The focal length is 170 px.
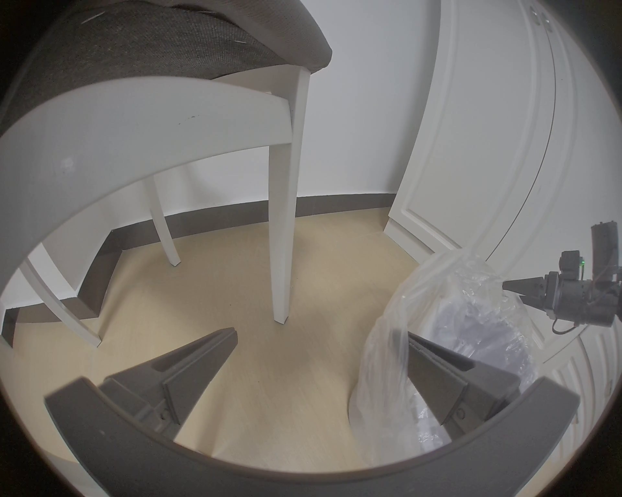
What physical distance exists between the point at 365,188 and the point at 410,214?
0.302 meters

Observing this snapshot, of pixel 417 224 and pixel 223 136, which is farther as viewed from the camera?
pixel 417 224

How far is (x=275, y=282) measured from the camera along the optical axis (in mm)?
272

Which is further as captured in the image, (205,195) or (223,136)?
(205,195)

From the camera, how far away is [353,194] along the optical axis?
792 millimetres

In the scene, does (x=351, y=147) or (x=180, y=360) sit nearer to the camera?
(x=180, y=360)

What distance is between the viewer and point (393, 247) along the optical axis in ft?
2.160

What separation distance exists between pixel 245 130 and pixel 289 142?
0.197 feet

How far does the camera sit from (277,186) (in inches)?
6.71

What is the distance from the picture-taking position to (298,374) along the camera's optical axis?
28.2 cm

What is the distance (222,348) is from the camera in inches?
3.10

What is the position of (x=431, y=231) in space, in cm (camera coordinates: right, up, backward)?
(42.9, 6.6, -51.6)

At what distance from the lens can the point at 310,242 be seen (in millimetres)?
608

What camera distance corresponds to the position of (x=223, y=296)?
0.390 m

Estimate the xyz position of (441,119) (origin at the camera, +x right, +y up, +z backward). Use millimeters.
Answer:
(417, 418, -361)

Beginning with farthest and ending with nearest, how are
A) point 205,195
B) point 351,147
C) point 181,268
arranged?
point 351,147
point 205,195
point 181,268

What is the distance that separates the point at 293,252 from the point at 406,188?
1.606ft

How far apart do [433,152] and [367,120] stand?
0.981ft

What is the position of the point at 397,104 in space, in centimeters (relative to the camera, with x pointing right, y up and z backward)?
(38.6, 64.6, -54.5)

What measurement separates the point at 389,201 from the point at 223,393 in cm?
112.4

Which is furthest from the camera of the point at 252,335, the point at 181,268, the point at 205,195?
the point at 205,195

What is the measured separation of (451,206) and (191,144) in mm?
633

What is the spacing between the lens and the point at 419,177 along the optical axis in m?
0.507
